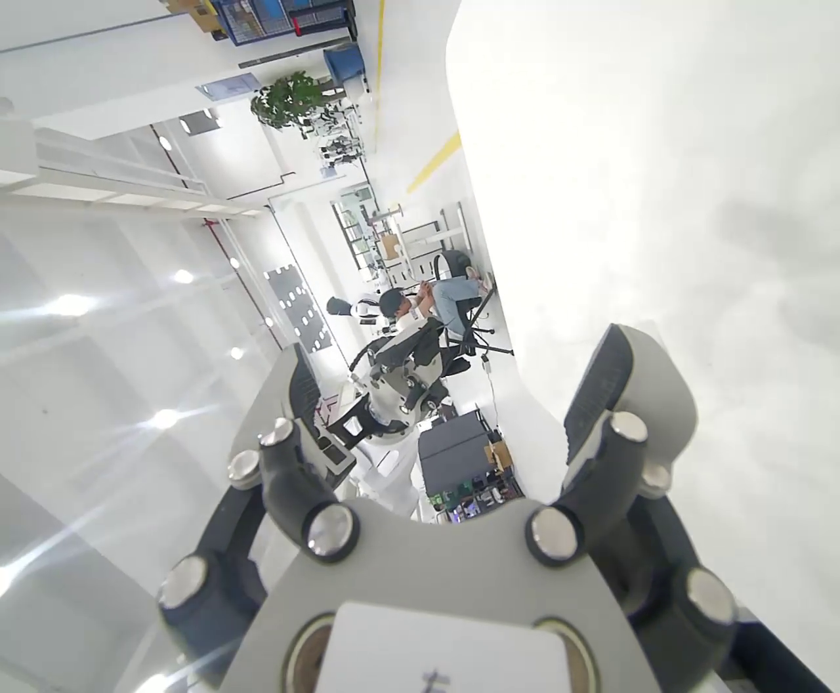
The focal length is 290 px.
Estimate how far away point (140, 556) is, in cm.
313.4
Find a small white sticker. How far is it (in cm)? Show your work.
Pixel: (380, 648)
Edge pixels: (327, 647), (564, 647)
Size in pixels = 564 - 327 = 237 px
Physical size ≈ 3.6 cm
Distance from the camera = focal length · physical size / size in pixels = 290 · 3.6 / 237 = 4.4 cm
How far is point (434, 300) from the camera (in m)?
2.63
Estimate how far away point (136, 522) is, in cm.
320.6
